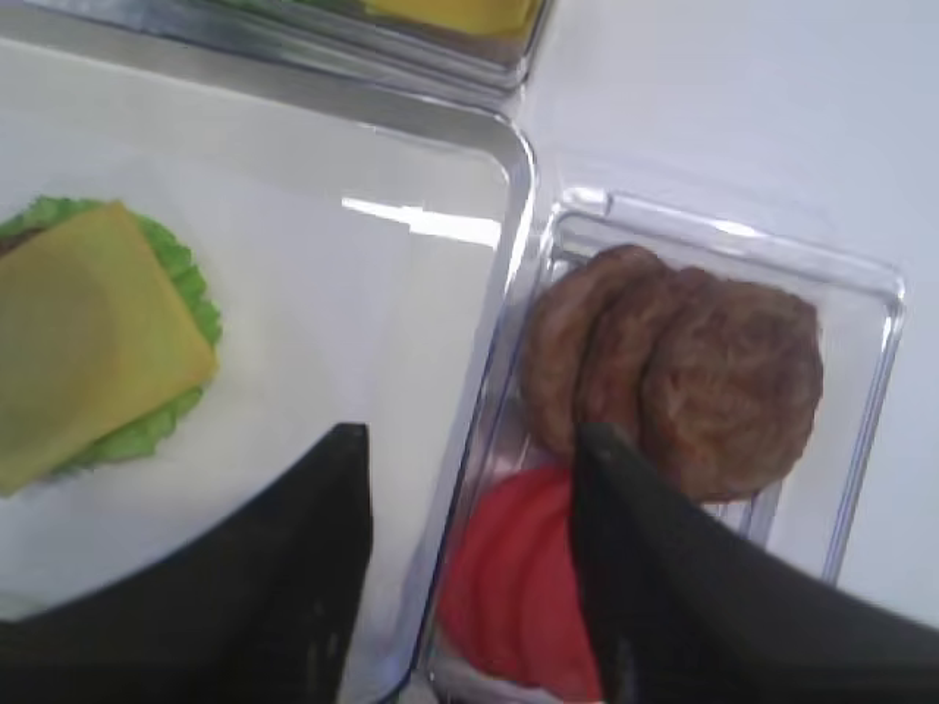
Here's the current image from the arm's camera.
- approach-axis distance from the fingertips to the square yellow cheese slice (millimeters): 148
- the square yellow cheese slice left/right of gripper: left
